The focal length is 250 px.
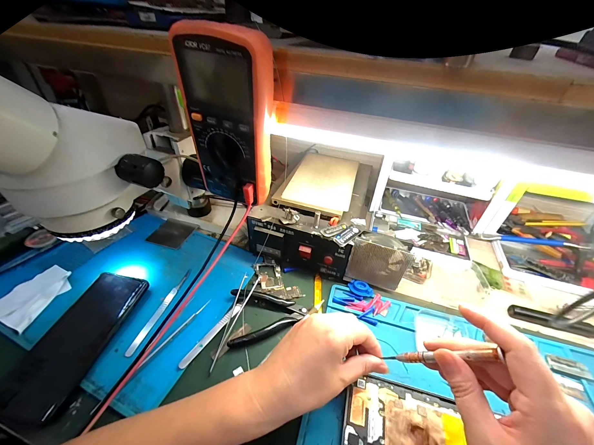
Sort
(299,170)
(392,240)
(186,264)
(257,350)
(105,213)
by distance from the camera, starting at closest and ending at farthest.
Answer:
(105,213), (257,350), (392,240), (186,264), (299,170)

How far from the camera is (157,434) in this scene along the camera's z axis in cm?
19.9

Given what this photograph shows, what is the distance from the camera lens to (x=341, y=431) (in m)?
0.25

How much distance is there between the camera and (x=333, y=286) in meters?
0.38

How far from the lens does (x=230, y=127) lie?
24.8 cm

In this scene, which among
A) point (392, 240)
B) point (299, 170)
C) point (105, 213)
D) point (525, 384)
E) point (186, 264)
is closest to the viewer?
point (525, 384)

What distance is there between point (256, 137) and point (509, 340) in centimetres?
26.5

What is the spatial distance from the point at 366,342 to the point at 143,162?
0.29m

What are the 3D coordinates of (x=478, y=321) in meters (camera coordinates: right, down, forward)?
(0.141, 0.076, 0.194)

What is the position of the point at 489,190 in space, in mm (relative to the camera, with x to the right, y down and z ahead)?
(345, -58, 450)

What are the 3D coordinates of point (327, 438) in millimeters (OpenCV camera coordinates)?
(31, 214, 248)

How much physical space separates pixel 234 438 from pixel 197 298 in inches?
7.43

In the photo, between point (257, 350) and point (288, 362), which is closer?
point (288, 362)

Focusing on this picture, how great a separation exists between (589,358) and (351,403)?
313 mm

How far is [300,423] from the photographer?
0.26 metres

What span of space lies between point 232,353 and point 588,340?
478 millimetres

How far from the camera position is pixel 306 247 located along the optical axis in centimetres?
37.3

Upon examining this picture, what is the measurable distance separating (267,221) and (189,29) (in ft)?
0.76

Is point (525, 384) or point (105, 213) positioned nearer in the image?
point (525, 384)

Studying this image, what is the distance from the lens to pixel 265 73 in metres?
0.22

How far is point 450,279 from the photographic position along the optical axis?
16.11 inches

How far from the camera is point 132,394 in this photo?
0.883ft

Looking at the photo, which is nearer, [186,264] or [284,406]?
[284,406]
